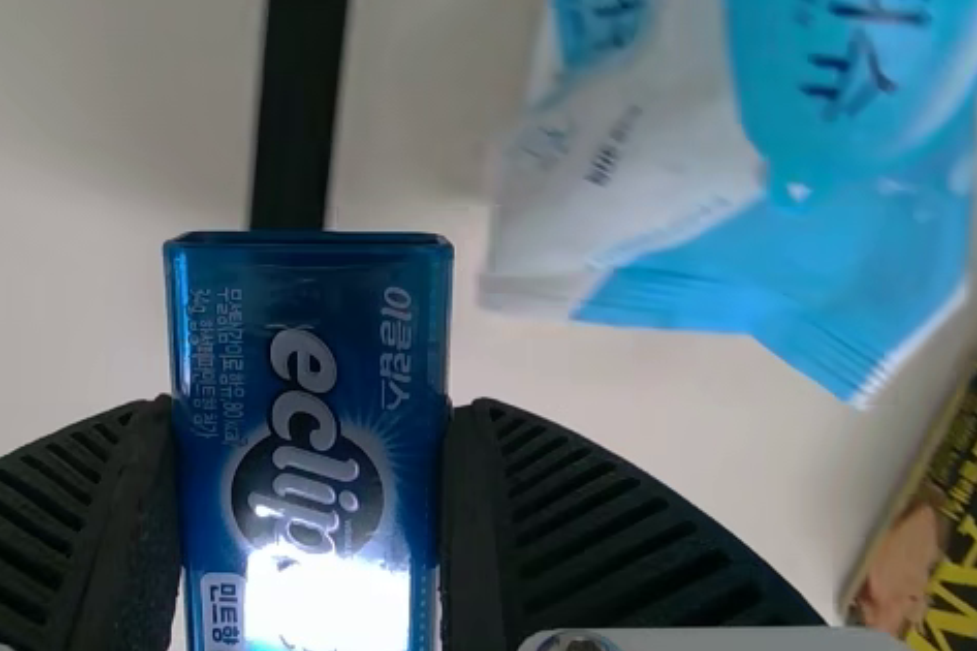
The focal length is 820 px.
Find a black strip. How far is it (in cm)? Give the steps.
Location: (298, 160)
Opposite edges: (265, 48), (341, 56)
Span in the image = sqrt((341 - 265)**2 + (56 - 48)**2) = 76 px
True span ~ 1.7 cm
Depth = focal length * true span / span in the image = 820 * 1.7 / 76 = 18.3 cm
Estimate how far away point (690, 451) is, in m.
0.21
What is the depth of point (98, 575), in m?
0.08
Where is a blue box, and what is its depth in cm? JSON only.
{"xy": [308, 335], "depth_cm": 10.6}
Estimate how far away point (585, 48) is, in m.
0.15
